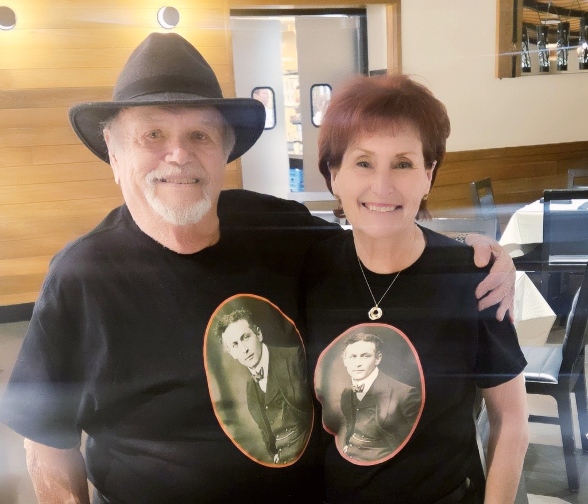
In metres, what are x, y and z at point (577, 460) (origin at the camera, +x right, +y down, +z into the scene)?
(0.93, 0.68, 1.69)

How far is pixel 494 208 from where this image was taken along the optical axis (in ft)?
3.72

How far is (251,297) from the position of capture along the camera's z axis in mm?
817

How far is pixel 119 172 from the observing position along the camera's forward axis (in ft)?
2.55

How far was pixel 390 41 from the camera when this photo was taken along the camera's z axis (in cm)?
96

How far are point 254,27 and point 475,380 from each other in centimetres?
72

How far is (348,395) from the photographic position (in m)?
0.81

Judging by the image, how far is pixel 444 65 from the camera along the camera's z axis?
0.98 m

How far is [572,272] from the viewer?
2117mm

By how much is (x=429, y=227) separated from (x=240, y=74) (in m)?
0.46

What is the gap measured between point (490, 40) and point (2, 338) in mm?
1066

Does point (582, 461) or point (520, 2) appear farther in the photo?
point (582, 461)

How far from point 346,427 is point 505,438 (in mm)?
255

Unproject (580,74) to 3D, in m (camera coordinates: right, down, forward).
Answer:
(0.60, -0.37, 1.08)

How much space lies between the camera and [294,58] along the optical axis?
3.15 feet

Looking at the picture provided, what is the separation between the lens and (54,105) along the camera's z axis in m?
0.93

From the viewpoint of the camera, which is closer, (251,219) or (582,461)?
(251,219)

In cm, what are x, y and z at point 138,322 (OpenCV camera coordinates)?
(-24, 11, 78)

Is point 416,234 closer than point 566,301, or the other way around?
point 416,234

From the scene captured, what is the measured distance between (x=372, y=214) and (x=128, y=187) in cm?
37

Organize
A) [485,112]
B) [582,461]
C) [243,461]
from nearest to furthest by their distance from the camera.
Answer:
1. [243,461]
2. [485,112]
3. [582,461]

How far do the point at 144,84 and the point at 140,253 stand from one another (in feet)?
0.82

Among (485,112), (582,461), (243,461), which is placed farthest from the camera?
(582,461)
